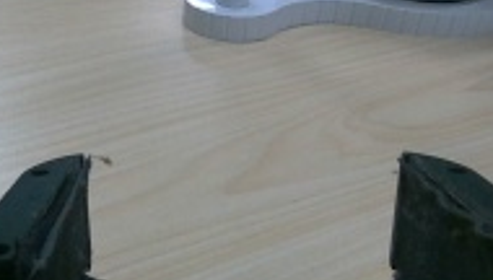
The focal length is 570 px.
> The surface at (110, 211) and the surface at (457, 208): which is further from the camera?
The surface at (110, 211) is further away.
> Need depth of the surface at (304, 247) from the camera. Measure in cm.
The camera is 19.3 centimetres from the surface at (304, 247).
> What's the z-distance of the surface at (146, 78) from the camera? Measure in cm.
It's about 27.8 centimetres away.
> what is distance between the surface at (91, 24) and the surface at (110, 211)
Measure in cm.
Straight line: 16.7 centimetres.
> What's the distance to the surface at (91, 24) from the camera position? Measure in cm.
About 32.7 centimetres.
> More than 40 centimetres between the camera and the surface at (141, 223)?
No.
